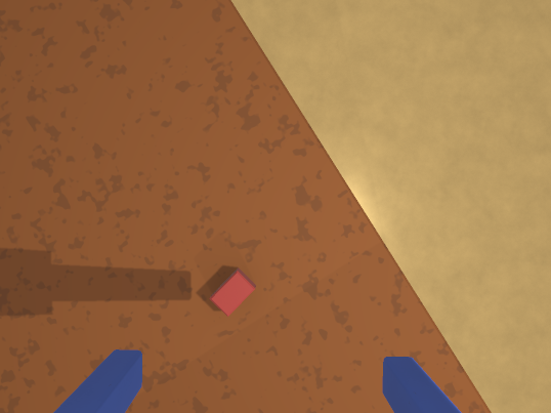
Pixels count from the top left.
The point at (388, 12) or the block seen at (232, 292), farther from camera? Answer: The point at (388, 12)
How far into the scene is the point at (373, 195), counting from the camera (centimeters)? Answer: Approximately 106.9 centimeters
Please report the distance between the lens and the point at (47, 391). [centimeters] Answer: Approximately 30.1 centimeters
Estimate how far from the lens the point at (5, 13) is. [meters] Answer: Approximately 0.304 meters
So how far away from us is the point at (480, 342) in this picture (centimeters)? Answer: Approximately 107.3 centimeters
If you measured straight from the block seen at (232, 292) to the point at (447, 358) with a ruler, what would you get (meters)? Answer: Approximately 0.162 meters
